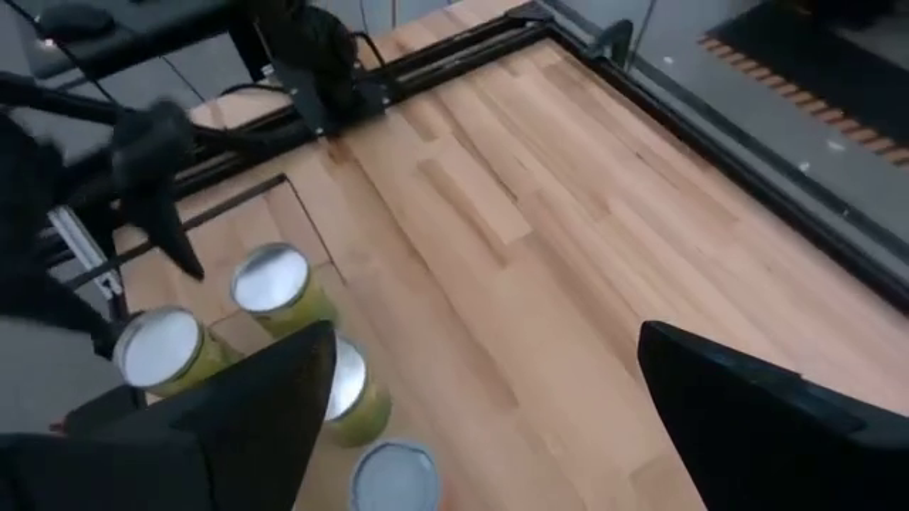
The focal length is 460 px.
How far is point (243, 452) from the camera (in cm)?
6.7
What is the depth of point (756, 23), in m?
2.154
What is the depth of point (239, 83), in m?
0.807
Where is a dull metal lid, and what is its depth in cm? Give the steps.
Position in the image: (273, 271)
Endpoints: (242, 307), (297, 251)
Apparent size = √((297 - 242)² + (307 - 251)²) = 78 px
Physical size ≈ 6.4 cm
Distance = focal length · physical size / apparent size = 460 · 6.4 / 78 = 37.7 cm
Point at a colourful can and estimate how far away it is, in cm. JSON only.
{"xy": [358, 412], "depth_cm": 34.1}
